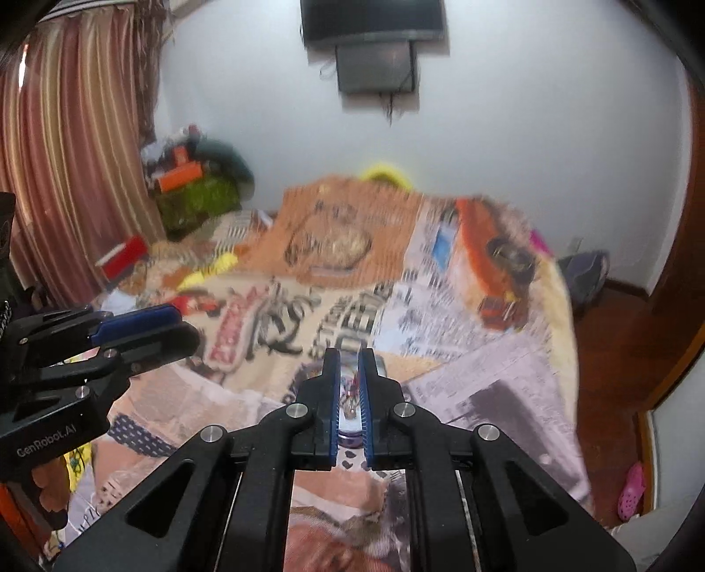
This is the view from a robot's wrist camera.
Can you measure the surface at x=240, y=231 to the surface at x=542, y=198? Approx. 154.5cm.
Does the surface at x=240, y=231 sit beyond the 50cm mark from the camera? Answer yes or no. Yes.
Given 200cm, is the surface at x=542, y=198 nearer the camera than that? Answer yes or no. Yes.
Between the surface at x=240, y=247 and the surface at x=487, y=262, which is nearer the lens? The surface at x=487, y=262.
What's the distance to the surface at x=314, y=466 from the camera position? Approx. 6.3cm.
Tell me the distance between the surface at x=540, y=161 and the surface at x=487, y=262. Approx. 99.5cm.
